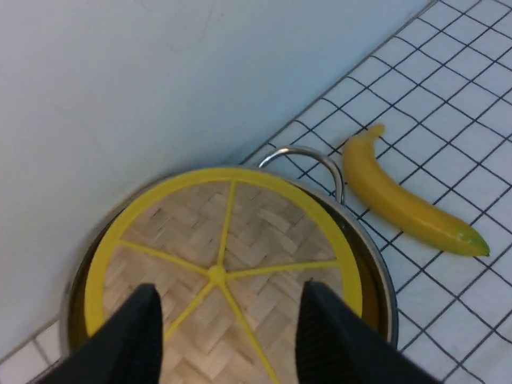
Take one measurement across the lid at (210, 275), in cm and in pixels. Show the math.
Physical size: about 21.8 cm
Endpoints: (87, 276), (358, 274)
Size in pixels = sqrt((358 - 87)^2 + (276 - 274)^2) = 271 px
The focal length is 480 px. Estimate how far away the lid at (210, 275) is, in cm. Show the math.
Depth = focal length * physical size / size in pixels = 480 * 21.8 / 271 = 38.6 cm
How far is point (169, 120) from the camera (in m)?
0.397
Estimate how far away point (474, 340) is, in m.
0.433
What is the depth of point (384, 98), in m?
0.593
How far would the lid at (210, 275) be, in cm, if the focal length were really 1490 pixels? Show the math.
Depth = focal length * physical size / size in pixels = 1490 * 21.8 / 271 = 119.9 cm
